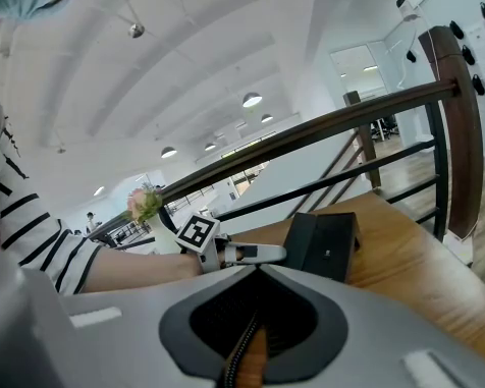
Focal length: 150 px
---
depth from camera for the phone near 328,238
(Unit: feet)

About 0.8 feet.

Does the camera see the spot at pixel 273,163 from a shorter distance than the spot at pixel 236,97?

Yes.

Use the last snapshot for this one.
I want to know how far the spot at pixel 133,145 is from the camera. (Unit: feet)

About 16.2 feet.

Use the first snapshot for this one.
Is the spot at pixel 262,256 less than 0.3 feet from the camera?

No.

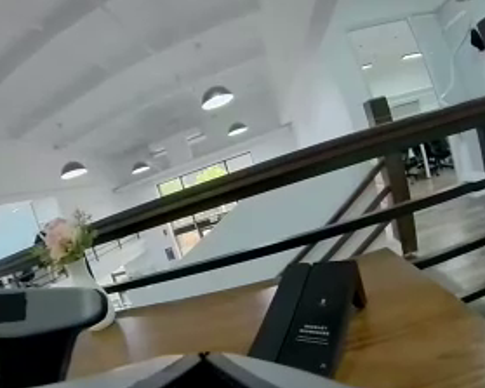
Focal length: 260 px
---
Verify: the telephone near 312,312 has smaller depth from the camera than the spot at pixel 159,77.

Yes.

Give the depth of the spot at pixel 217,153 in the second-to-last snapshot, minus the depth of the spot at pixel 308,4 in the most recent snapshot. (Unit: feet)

14.5 feet.

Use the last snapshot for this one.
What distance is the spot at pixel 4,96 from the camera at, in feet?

About 11.1 feet.

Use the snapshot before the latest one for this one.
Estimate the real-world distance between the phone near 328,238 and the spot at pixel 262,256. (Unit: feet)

About 0.4 feet.

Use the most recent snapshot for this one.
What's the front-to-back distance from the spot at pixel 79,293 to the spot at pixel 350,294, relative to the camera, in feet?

About 0.7 feet.

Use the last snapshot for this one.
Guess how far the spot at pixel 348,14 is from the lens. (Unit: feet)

About 9.7 feet.

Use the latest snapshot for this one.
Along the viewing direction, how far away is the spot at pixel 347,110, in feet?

About 10.5 feet.

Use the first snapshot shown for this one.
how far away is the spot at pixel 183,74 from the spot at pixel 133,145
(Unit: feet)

About 10.6 feet.

